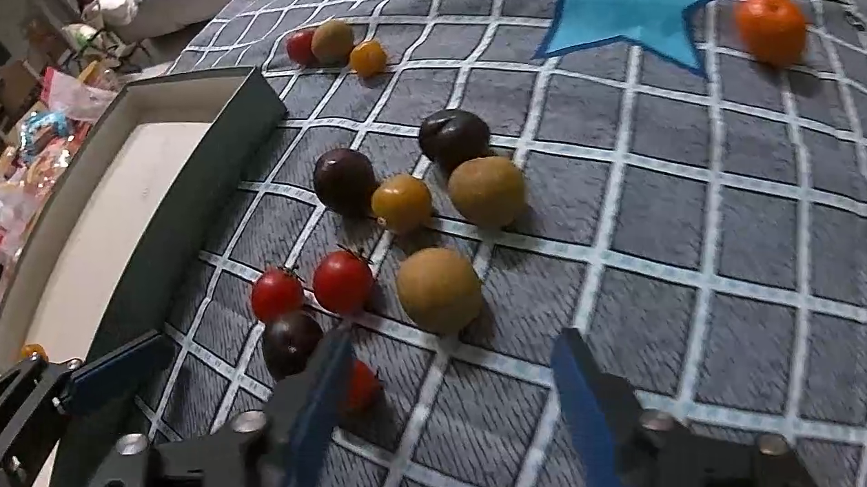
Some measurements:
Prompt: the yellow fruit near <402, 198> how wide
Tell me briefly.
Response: I'd estimate 21 millimetres.

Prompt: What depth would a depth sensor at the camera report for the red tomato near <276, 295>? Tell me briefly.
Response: The depth is 145 millimetres.

